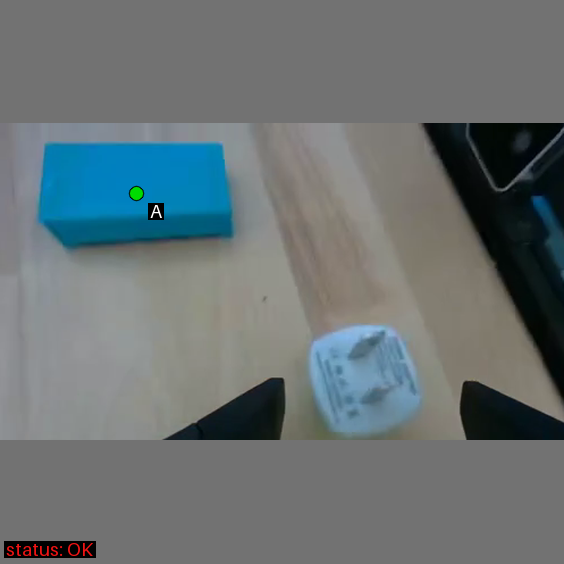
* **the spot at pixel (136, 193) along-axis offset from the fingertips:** 4.5 centimetres
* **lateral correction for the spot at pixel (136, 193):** left
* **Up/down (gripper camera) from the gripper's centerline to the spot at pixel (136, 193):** up
